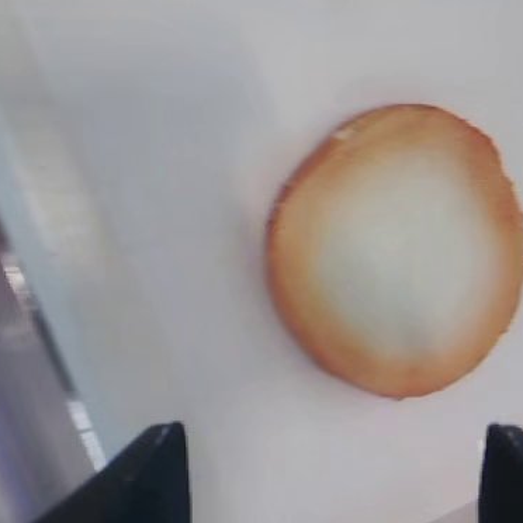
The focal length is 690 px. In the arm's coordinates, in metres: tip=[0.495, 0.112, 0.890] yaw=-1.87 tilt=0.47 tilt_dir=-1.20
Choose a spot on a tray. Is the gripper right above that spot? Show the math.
Tray: at (131, 125)
Going straight down, the gripper lands at: (204, 349)
Gap right in the image: about -0.021 m
Gap up in the image: about 0.070 m
Image right, in the arm's axes = (cos(yaw), sin(yaw)) = (cos(-1.87), sin(-1.87)) = (-0.295, -0.956)
Image up, in the arm's axes = (-sin(yaw), cos(yaw)) = (0.956, -0.295)
Move = gap right * image right + gap up * image up = -0.021 * (-0.295, -0.956) + 0.070 * (0.956, -0.295) = (0.073, -0.001) m
Target = tip + move = (0.495, 0.112) + (0.073, -0.001) = (0.568, 0.111) m
Distance to move = sqrt(0.073^2 + (-0.001)^2) = 0.073 m
Lined up (within 0.02 m)? 0.073 >= 0.02, so no
